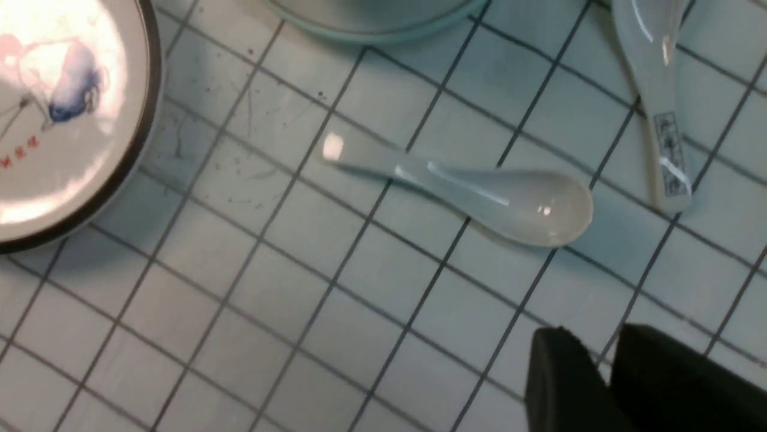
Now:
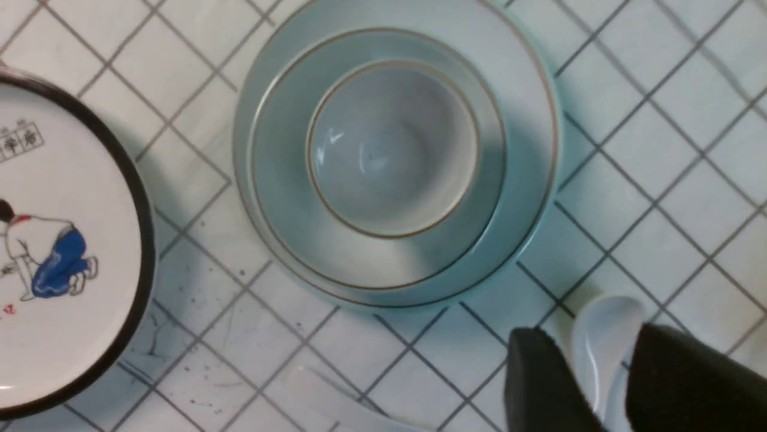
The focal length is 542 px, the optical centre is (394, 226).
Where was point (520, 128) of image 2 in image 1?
out of view
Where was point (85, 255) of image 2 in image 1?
[95, 68]
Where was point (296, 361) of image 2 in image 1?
[326, 132]
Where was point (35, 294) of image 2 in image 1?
[53, 119]
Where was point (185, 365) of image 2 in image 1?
[215, 163]
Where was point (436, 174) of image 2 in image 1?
out of view
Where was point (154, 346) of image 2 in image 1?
[179, 147]
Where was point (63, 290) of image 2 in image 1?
[80, 108]
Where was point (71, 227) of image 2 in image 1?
[76, 43]
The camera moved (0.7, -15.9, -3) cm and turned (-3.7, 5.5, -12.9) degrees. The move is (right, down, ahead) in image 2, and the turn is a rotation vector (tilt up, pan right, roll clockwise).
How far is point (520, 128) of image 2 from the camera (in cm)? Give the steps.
Match in image 1: out of view, so can't triangulate
Depth ~ 30.0 cm
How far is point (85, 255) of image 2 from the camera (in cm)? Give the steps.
Match in image 1: (95, 68)
Lens distortion: small
With the camera's turn undone = (95, 68) rotated by (3.7, -5.5, 12.9) degrees = (66, -56)
Parallax in y = -56 - 255 = -311 px
Pixels from centre = -56 - 226 = -282 px
Depth = (focal length * move down - pixels from centre * move ahead) / parallax = (542 * (-15.9) - (-282) * (-3)) / (-311) = (-8617.8 - 846) / (-311) = -9463.8 / (-311) = 30.4 cm
